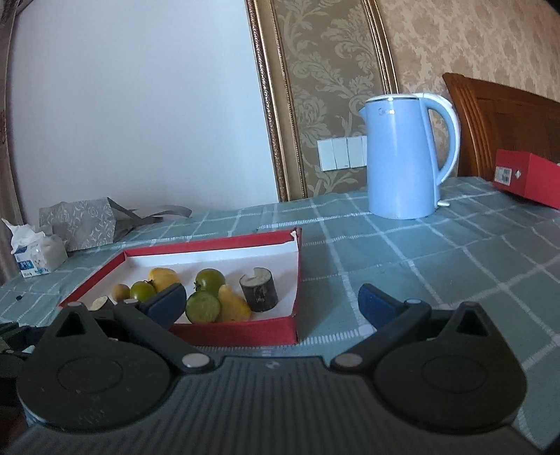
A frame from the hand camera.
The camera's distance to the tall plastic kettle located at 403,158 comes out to 42.8 centimeters.
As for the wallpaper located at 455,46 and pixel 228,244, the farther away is the wallpaper located at 455,46.
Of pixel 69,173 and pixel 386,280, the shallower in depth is pixel 386,280.
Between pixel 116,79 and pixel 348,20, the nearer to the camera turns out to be pixel 348,20.
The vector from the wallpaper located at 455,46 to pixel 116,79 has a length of 128.6 centimeters.
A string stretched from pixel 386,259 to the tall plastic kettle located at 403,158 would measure 21.5 centimeters.
